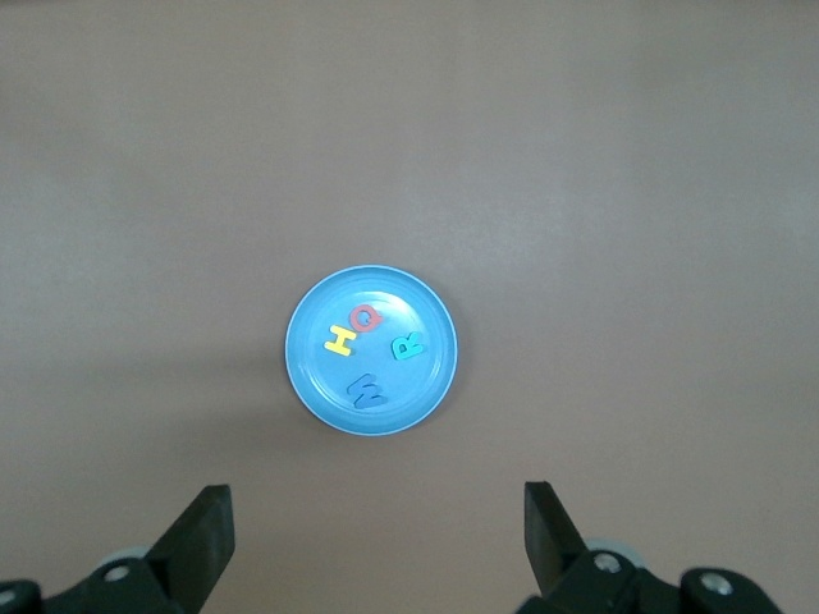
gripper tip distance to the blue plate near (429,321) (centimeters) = 42.5
